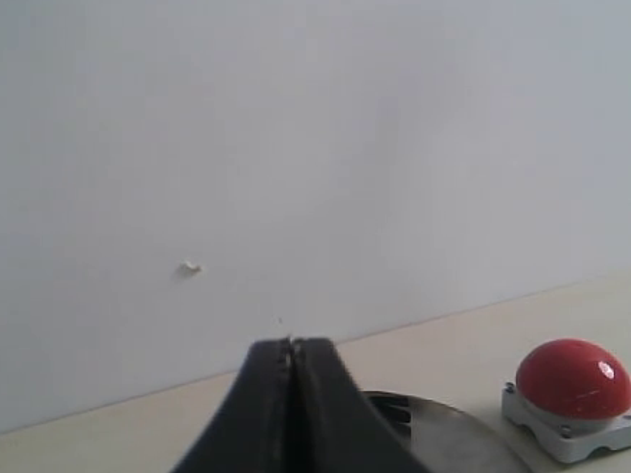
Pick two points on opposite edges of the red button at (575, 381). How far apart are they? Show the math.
Real size ~ 6.5 cm
Opposite edges: (575, 340), (575, 417)
Apparent size = 417 - 340 = 77 px
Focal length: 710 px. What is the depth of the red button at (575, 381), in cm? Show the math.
Distance from the camera = focal length * real size / apparent size = 710 * 6.5 / 77 = 59.9 cm
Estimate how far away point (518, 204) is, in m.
0.79
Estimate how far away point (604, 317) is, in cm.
76.8
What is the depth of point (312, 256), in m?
0.72
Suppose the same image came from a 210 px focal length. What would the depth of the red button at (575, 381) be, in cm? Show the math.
Distance from the camera = focal length * real size / apparent size = 210 * 6.5 / 77 = 17.7 cm
